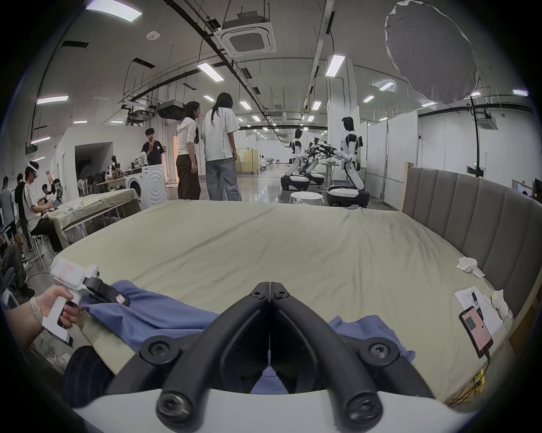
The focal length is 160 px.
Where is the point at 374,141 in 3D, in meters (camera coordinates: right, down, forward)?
(2.436, -1.769, 2.988)

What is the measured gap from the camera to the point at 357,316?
0.878ft

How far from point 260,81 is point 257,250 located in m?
8.356

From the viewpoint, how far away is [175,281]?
0.360 m

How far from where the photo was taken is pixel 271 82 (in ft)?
19.093

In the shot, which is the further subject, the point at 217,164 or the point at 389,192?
the point at 389,192

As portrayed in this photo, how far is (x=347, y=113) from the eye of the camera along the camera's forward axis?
4.616 metres

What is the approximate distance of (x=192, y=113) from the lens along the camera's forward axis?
5.128 feet

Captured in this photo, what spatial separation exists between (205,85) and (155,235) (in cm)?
839.9

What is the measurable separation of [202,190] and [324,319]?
468.1 centimetres

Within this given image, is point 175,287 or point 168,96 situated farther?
point 168,96

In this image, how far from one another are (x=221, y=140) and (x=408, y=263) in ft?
6.285

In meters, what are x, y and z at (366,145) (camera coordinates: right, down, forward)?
(2.489, -1.855, 3.425)

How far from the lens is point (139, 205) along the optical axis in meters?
1.671

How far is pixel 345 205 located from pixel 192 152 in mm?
2282

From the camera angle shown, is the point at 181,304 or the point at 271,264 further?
the point at 271,264

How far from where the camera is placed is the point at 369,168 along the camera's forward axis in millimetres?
3423

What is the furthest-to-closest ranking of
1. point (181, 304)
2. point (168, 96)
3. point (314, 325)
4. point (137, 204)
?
1. point (168, 96)
2. point (137, 204)
3. point (181, 304)
4. point (314, 325)

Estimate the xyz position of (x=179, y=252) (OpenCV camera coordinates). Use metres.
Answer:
(-0.322, 0.125, 0.498)

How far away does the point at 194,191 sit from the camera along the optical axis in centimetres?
183.3

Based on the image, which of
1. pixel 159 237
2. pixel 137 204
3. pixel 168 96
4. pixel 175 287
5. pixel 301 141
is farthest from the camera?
pixel 168 96

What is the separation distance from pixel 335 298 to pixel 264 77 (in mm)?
8345

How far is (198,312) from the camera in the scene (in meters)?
0.259
